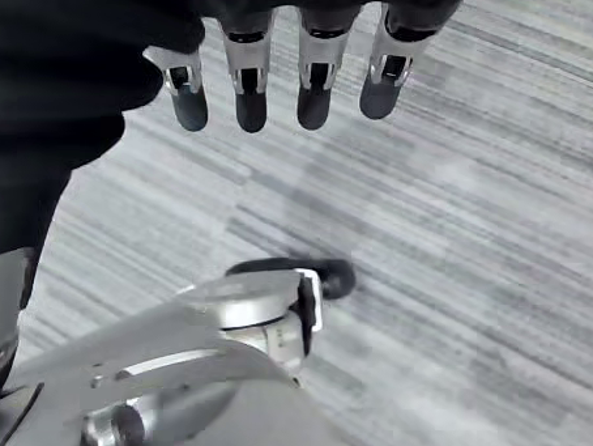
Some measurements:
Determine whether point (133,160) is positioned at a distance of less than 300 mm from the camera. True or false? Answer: False
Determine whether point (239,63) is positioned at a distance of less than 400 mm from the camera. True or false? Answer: True
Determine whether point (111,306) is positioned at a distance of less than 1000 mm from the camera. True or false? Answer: True
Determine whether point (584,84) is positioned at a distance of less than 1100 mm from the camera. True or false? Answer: True
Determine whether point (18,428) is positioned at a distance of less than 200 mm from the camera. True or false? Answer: True
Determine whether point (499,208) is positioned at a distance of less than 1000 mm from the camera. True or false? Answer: True
